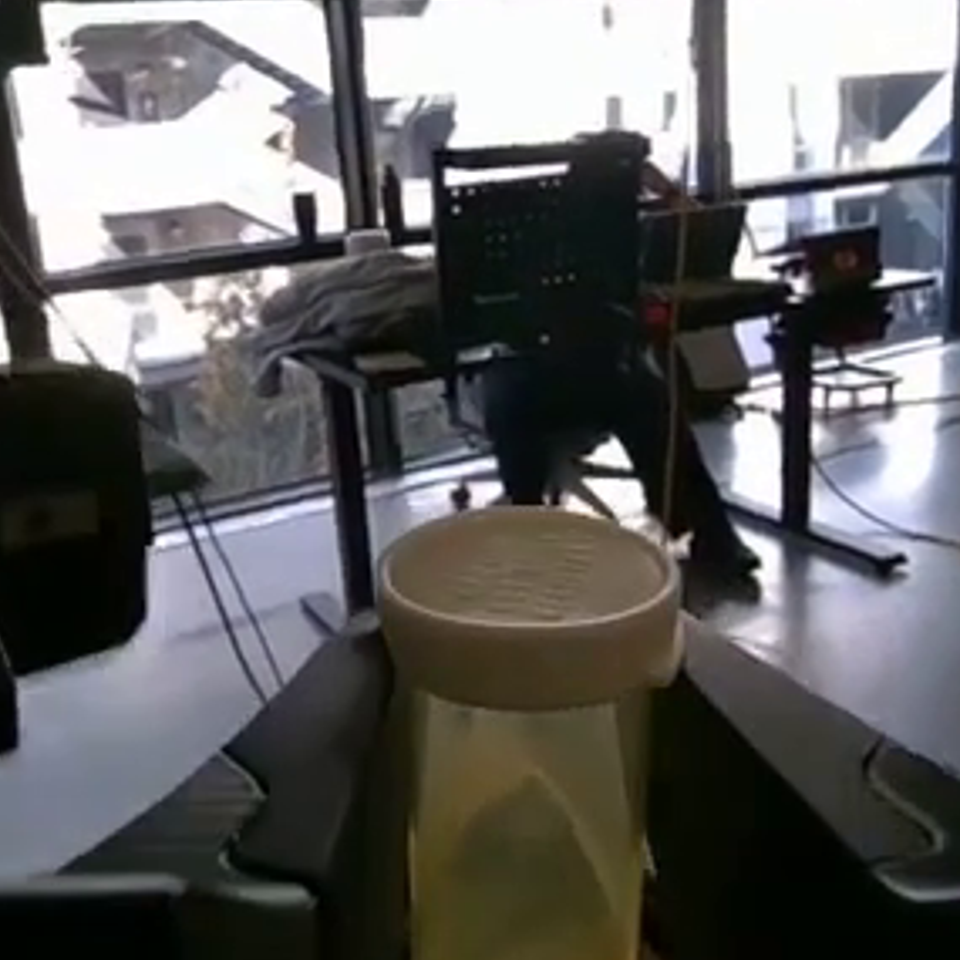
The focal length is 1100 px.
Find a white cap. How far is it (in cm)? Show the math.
Pixel: (527, 601)
Endpoints: (378, 609), (678, 609)
Size in the image = 678 − 378 = 300 px
True size ≈ 2.4 cm
Distance = focal length × true size / size in the image = 1100 × 2.4 / 300 = 8.8 cm
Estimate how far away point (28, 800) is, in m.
2.14
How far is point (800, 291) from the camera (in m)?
2.60
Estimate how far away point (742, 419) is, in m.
3.93
